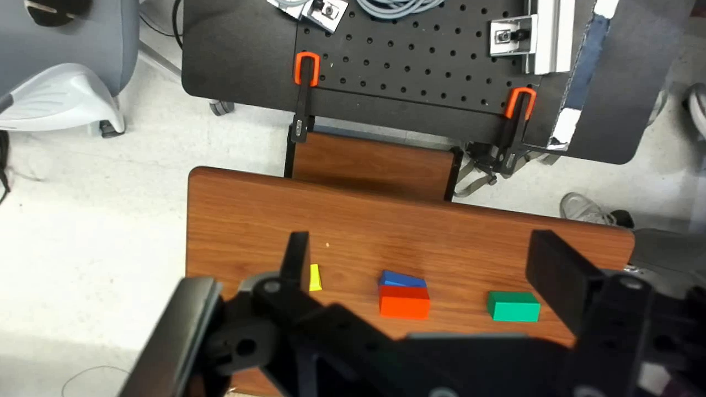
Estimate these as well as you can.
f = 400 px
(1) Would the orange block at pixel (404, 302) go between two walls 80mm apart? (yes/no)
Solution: Yes
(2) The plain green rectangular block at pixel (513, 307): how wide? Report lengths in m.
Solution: 0.041m
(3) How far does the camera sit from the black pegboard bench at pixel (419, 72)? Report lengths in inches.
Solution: 19.4in
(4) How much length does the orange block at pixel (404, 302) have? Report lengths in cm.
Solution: 6.7cm
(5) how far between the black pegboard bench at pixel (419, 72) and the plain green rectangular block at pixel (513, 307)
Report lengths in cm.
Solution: 33.2cm
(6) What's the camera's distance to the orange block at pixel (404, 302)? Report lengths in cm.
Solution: 52.1cm
